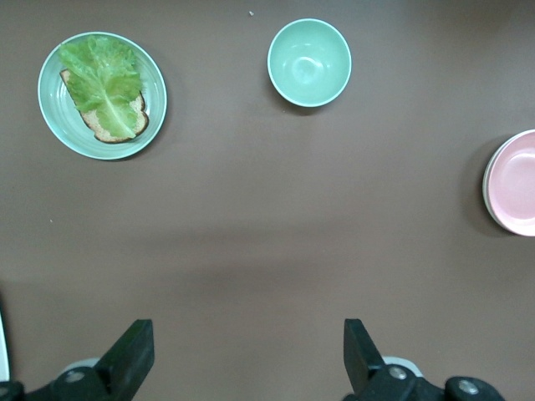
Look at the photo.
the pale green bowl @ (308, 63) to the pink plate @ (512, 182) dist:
44.9 centimeters
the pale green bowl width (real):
13.8 centimeters
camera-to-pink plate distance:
61.4 centimeters
